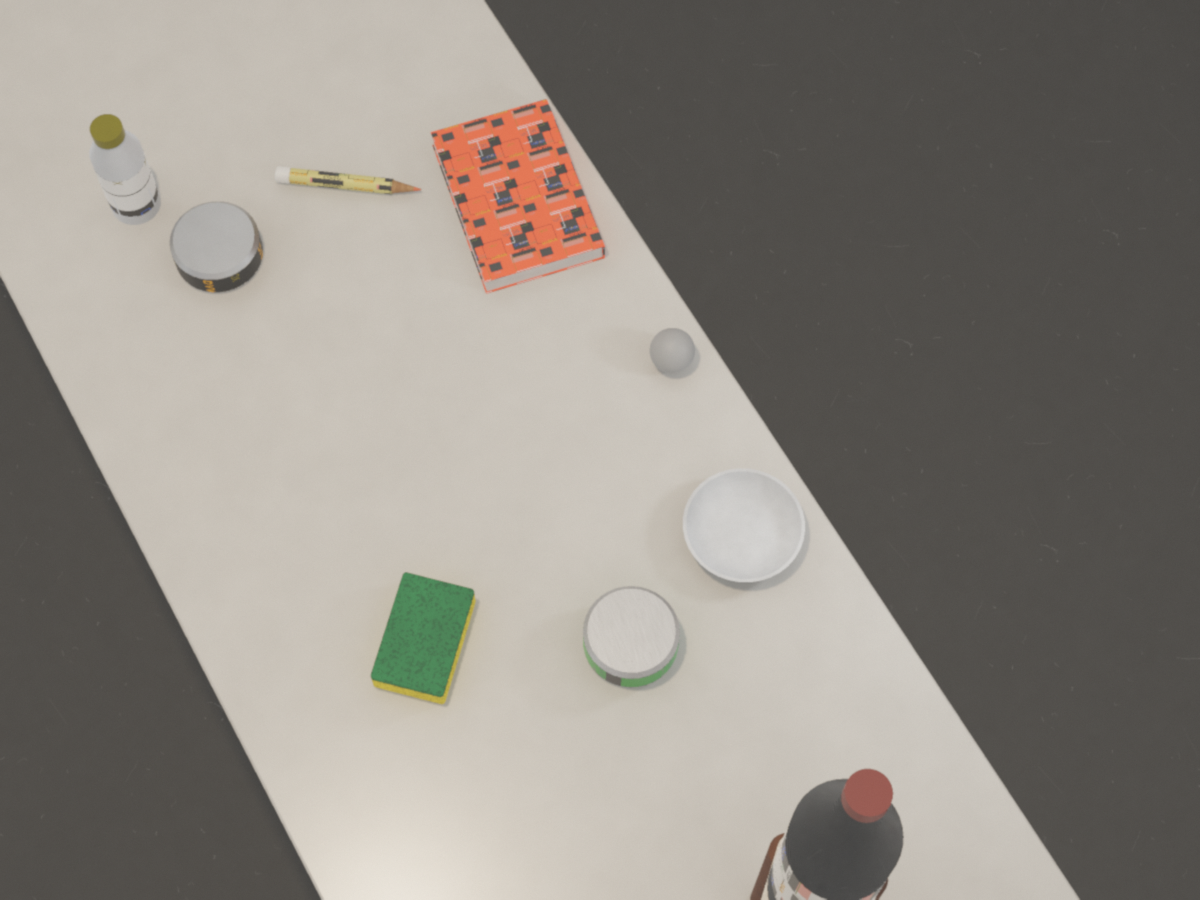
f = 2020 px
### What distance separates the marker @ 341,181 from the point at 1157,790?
About 4.0 feet.

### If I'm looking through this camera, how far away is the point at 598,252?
About 6.4 feet.

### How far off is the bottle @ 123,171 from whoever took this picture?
About 6.2 feet.

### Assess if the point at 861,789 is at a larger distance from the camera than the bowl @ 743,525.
No.

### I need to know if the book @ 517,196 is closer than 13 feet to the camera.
Yes.

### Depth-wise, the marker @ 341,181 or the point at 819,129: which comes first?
The marker @ 341,181.

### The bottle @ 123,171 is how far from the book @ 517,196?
About 1.2 feet.

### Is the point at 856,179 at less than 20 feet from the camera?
Yes.

